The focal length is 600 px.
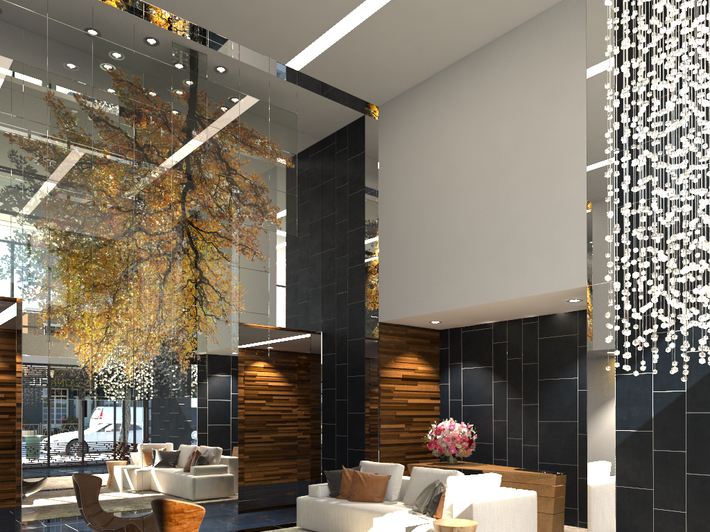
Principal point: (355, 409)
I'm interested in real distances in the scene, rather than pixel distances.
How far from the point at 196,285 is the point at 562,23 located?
5021 mm

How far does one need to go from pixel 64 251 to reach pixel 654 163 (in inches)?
223

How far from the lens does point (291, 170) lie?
8.23 m

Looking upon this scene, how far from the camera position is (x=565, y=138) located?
6421 mm

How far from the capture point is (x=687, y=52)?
549cm

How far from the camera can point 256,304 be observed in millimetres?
7870

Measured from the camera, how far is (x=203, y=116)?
7.39 metres

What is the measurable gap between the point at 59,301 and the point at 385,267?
14.1 feet

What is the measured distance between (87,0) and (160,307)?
131 inches

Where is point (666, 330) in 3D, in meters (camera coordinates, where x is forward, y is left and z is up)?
(5.62, -2.93, 0.74)

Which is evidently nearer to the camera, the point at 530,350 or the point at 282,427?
the point at 530,350

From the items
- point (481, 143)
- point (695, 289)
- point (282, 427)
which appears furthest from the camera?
point (282, 427)

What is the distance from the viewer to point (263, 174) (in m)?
7.95

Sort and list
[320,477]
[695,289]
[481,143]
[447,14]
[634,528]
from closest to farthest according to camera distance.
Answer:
[695,289], [634,528], [447,14], [481,143], [320,477]

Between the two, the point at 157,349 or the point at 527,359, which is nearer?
the point at 157,349

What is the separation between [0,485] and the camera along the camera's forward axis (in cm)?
931

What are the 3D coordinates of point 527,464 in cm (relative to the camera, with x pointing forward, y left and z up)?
(825, -239, -76)

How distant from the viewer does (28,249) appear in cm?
613

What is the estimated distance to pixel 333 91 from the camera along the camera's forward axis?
8276mm

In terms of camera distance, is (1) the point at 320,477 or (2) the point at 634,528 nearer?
(2) the point at 634,528

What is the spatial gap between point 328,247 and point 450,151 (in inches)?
104

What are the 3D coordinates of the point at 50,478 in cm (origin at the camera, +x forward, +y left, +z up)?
(710, 362, -82)

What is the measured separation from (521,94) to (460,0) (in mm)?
1188
